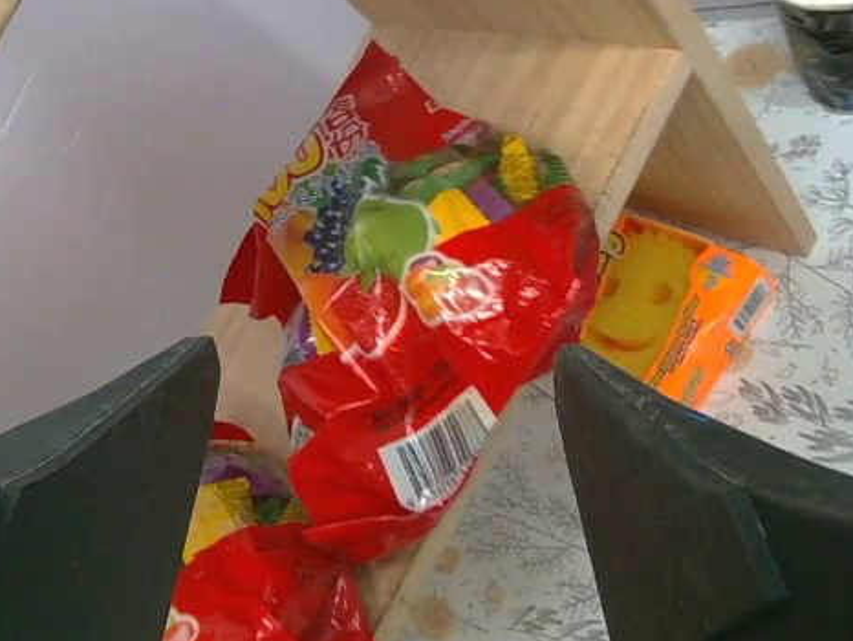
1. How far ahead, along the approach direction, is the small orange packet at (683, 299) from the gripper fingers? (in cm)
17.4 cm
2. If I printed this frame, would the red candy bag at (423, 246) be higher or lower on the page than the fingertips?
higher
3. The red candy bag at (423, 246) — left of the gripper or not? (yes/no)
no
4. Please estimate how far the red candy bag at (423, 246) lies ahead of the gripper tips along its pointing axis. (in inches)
2.9 in
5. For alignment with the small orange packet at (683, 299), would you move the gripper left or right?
right
